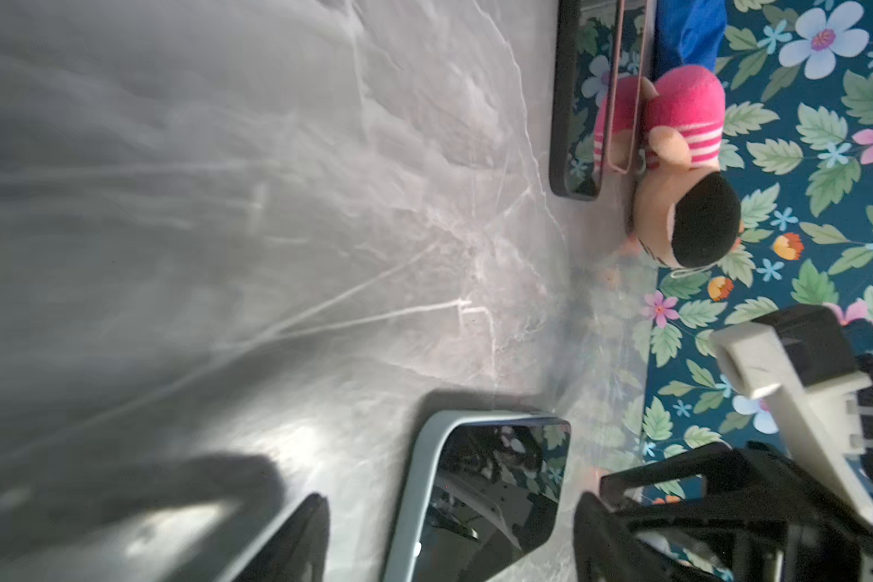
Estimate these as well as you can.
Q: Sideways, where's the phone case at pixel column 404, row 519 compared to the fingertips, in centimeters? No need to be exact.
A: Left by 2 centimeters
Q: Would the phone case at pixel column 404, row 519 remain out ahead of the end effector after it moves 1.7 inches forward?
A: No
